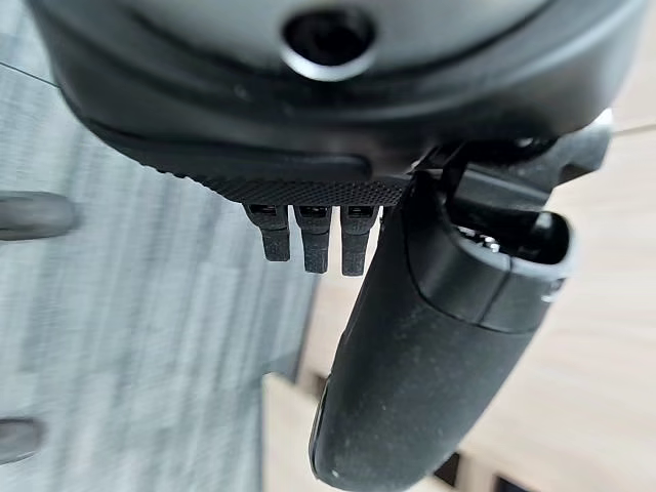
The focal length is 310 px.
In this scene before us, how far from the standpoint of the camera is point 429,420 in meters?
0.065

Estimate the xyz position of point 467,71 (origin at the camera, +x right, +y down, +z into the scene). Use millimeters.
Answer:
(17, -26, 43)

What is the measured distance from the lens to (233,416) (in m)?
0.677

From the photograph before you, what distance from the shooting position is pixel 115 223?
49.3 centimetres

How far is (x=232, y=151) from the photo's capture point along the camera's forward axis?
56 millimetres

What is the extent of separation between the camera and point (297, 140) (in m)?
0.053

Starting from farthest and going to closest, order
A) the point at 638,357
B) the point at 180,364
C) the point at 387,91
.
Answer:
the point at 180,364 → the point at 638,357 → the point at 387,91

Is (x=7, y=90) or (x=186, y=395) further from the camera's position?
(x=186, y=395)

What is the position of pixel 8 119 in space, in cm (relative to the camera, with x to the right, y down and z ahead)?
(-44.6, -18.6, 40.2)

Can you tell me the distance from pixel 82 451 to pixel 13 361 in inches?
7.23

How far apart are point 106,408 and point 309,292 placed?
17.10 inches

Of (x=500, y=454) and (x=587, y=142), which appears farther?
(x=500, y=454)

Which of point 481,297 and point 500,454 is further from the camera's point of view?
point 500,454

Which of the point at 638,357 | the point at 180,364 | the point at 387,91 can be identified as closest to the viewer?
the point at 387,91

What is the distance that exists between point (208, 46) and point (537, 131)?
52mm

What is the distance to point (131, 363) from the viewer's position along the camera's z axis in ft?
1.741

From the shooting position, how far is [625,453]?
30.2cm

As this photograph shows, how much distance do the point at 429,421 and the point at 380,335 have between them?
22 millimetres

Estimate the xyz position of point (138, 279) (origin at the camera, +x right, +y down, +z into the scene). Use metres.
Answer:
(-0.344, 0.035, 0.523)

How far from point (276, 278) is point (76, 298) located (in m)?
0.347

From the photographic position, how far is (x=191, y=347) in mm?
597

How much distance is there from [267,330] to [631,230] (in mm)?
643

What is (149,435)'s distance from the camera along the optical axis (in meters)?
0.561
